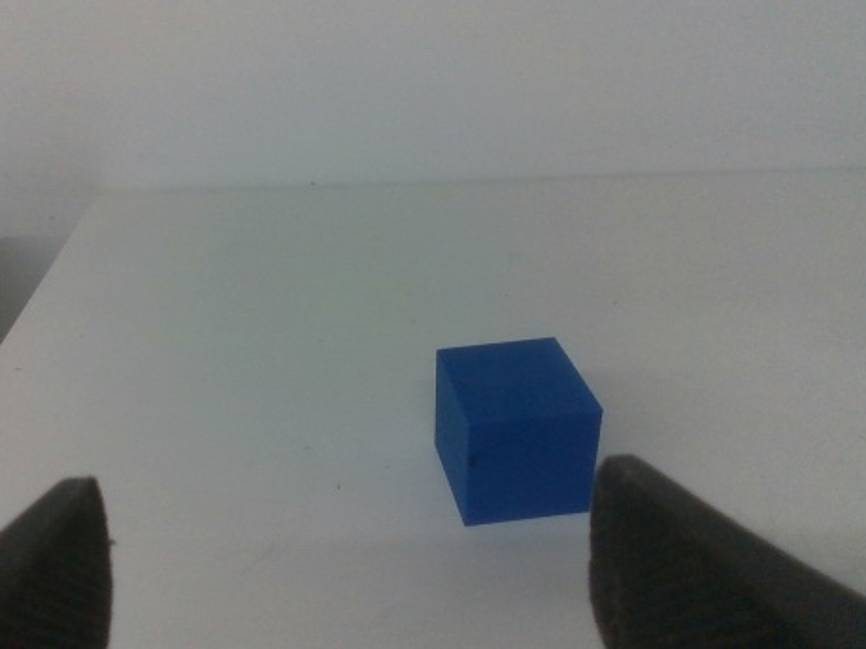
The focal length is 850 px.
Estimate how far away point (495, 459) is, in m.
0.315
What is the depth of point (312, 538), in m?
0.334
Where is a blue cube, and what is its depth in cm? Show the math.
Pixel: (519, 410)
Endpoints: (510, 344), (528, 516)
Apparent span = √((528 - 510)² + (516 - 344)²) = 173 px
Physical span ≈ 6.8 cm
Depth = focal length × physical span / apparent span = 850 × 6.8 / 173 = 33.4 cm
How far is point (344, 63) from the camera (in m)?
0.598
